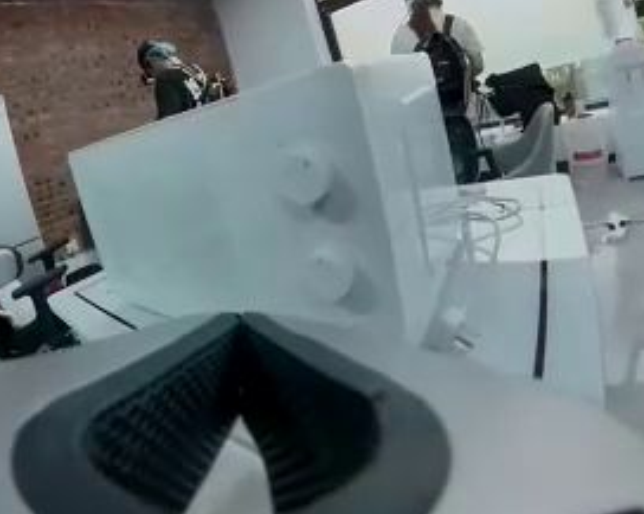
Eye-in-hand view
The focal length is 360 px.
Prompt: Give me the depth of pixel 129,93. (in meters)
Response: 2.454

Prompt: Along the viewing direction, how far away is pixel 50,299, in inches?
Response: 23.4

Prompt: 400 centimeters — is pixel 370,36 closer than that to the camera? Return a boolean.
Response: True

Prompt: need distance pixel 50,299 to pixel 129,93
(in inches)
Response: 101.2

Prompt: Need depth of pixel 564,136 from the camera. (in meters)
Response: 2.113

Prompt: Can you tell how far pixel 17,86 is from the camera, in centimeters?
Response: 171.8

